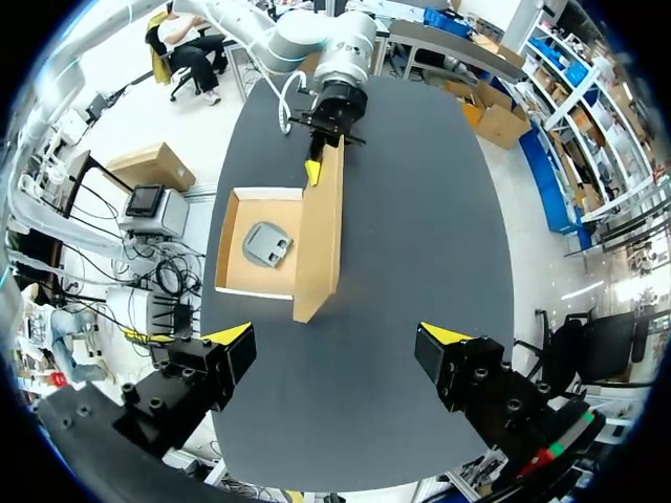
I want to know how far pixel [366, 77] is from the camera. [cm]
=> 30.0 cm, roughly.
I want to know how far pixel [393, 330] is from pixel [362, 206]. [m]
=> roughly 0.246 m
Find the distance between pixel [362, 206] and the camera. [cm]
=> It's about 43.3 cm away.
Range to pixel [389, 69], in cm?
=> Roughly 171.0 cm from the viewpoint.
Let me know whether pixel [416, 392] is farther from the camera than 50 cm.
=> Nope.
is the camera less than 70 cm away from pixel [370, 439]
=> Yep.
